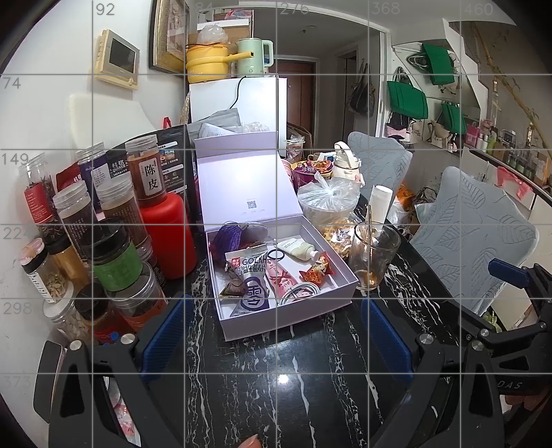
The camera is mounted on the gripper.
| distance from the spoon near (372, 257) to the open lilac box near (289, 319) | 16.4 cm |
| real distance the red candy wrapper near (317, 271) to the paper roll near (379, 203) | 24.2 cm |
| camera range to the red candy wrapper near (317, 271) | 36.7 cm |
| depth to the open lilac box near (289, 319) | 30.5 cm |
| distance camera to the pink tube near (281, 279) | 38.0 cm |
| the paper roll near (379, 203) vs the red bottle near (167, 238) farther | the paper roll |
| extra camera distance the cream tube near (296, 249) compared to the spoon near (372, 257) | 13.0 cm |
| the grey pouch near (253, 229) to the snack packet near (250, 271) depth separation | 9.9 cm |
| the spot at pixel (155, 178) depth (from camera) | 30.6 cm |
